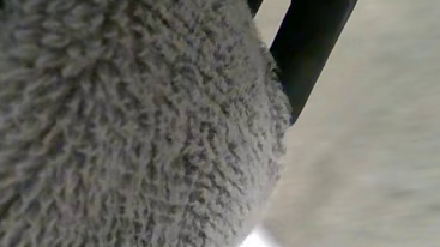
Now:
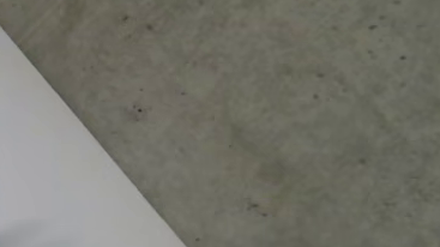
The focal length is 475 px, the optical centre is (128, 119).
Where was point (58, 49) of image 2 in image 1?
[306, 227]
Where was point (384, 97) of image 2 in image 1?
out of view
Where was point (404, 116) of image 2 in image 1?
out of view
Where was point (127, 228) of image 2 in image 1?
out of view
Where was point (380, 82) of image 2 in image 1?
out of view
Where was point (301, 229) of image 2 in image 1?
out of view
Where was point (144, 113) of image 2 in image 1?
out of view
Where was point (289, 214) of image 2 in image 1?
out of view
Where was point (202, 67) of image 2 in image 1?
out of view
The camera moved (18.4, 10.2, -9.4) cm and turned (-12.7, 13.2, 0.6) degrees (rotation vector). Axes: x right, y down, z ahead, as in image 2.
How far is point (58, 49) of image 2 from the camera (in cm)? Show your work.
In image 1: (306, 227)
Lens distortion: small
Corrected for the turn = (306, 227) rotated by (12.7, -13.2, -0.6) degrees = (187, 115)
Parallax in x = 187 - 58 = 129 px
Pixels from centre = 187 - 128 = 59 px
Depth = (focal length * move right - pixels from centre * move ahead) / parallax = (475 * 18.4 - 59 * (-9.4)) / 129 = (8740 - (-554.6)) / 129 = 9294.6 / 129 = 72.1 cm
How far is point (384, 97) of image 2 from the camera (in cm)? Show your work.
In image 1: out of view, so can't triangulate
Depth by eye ≈ 57.7 cm
